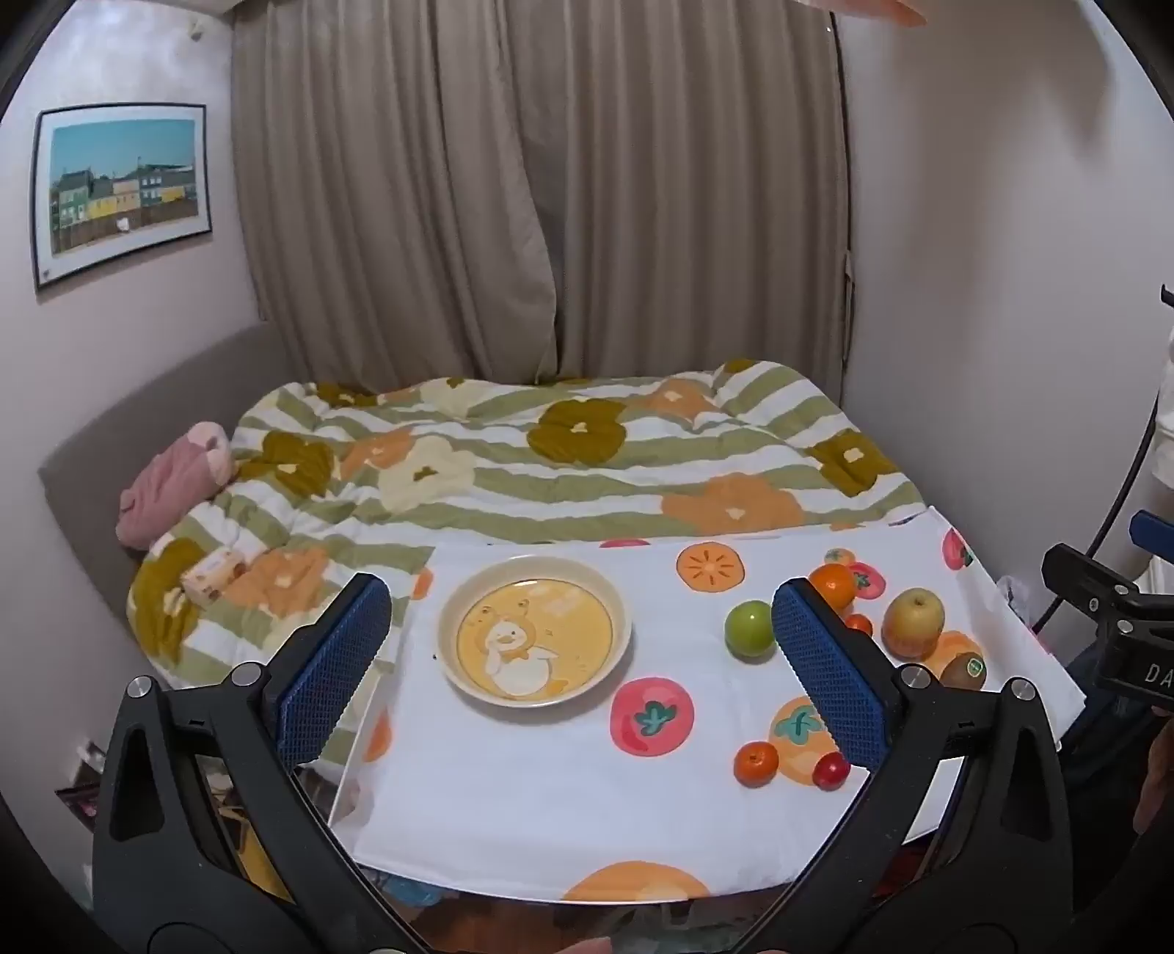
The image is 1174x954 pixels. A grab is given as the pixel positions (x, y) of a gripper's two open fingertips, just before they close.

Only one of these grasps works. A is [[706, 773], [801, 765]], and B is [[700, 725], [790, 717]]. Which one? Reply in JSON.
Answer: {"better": "A", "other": "misses"}

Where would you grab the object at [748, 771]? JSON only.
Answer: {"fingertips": [[725, 750], [784, 783]]}

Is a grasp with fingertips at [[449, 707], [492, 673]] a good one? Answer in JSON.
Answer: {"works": true}

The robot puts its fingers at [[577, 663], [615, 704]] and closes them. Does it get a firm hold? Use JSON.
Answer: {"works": true}

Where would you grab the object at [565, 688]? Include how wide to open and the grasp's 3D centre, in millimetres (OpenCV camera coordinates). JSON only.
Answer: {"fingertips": [[431, 687], [484, 664]], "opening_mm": 57, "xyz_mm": [-122, 218, 385]}

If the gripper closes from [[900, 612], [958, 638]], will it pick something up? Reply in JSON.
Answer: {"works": false, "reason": "finger_hits_object"}

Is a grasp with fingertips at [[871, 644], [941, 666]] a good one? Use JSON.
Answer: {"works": false, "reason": "misses"}

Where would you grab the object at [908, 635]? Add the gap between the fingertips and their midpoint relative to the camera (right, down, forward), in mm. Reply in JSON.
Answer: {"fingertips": [[880, 605], [944, 645]], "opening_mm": 90, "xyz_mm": [338, 180, 347]}

